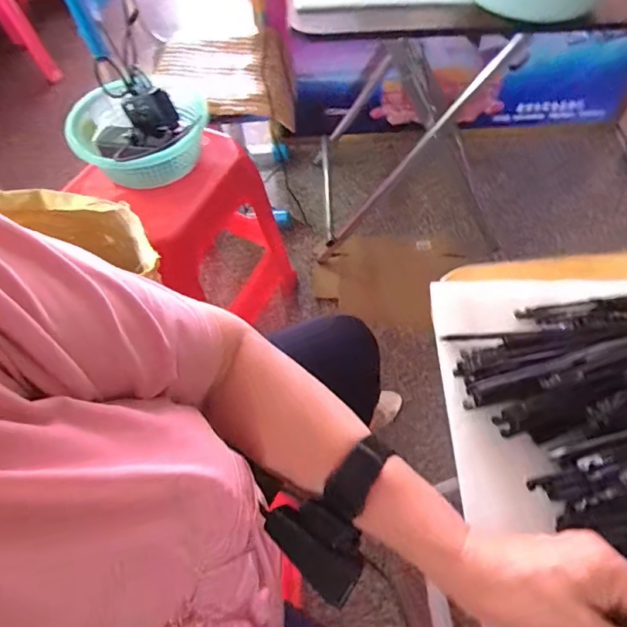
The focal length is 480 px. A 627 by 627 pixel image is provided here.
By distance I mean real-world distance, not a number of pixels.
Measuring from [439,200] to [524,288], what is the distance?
1.098 metres

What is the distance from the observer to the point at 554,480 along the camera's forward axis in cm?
33.8

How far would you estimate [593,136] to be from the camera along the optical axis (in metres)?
1.486

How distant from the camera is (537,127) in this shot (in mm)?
1548

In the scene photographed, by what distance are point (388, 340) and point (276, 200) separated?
590 millimetres

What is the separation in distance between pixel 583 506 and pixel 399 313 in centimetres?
93.2

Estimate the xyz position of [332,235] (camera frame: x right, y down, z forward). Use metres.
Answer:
(0.051, -0.213, 1.286)

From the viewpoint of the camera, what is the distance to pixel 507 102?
148.2 centimetres

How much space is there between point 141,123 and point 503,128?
46.72 inches

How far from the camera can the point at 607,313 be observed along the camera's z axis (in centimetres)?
39.2

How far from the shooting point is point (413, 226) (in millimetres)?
1367

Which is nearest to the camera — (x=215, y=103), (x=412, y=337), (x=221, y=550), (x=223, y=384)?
(x=221, y=550)

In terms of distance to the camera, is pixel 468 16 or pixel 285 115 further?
pixel 285 115

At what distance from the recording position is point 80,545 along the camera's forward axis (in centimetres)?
18.9

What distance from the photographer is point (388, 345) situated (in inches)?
46.86

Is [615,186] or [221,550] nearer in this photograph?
[221,550]

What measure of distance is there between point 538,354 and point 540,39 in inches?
50.78

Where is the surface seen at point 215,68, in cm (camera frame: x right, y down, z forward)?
(-23.8, -59.8, 115.1)

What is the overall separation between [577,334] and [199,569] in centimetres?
32.1

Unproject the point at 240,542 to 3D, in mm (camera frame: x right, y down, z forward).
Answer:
(-39, 123, 259)

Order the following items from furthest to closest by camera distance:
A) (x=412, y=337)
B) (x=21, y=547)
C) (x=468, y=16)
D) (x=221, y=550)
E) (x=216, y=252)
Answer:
1. (x=216, y=252)
2. (x=412, y=337)
3. (x=468, y=16)
4. (x=221, y=550)
5. (x=21, y=547)

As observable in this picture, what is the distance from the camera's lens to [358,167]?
1638 millimetres

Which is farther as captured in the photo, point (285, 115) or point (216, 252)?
point (216, 252)
